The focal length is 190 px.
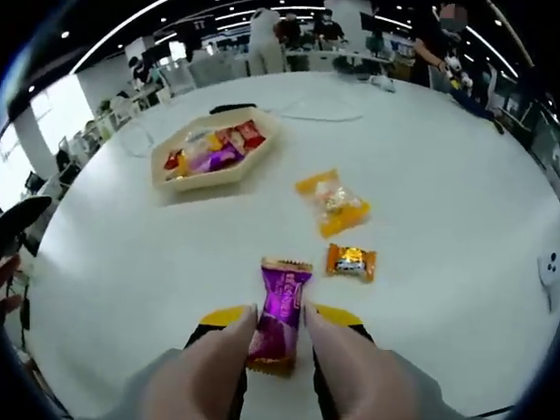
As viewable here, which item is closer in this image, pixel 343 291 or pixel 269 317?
pixel 269 317

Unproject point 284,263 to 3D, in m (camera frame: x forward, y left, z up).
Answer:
(0.143, -0.003, -0.041)

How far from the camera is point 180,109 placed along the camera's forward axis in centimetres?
53.0

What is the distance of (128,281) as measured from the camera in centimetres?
15.2

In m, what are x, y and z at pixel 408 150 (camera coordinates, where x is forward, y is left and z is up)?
(0.251, -0.206, 0.098)

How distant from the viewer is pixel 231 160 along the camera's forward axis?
238 millimetres

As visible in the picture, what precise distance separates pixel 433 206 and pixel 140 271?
13.49 inches

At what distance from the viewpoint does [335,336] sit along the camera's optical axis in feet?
0.206

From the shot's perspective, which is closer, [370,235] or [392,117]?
[370,235]

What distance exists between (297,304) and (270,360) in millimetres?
44

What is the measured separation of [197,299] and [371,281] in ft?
0.483

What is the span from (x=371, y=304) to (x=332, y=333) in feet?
0.263

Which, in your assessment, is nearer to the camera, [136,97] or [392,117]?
[392,117]

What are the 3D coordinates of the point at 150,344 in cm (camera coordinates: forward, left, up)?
(11.0, 11.6, -11.8)

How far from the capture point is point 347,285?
13.8 cm

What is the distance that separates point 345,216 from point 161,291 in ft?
0.621

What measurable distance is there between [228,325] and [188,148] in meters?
0.255

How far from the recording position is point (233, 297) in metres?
0.141

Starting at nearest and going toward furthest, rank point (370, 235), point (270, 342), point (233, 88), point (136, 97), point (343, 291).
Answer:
point (270, 342), point (343, 291), point (370, 235), point (233, 88), point (136, 97)

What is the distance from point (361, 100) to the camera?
0.405 meters

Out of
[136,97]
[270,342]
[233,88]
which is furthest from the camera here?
[136,97]

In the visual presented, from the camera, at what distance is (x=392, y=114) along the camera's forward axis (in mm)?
349

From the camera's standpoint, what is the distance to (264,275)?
138 millimetres
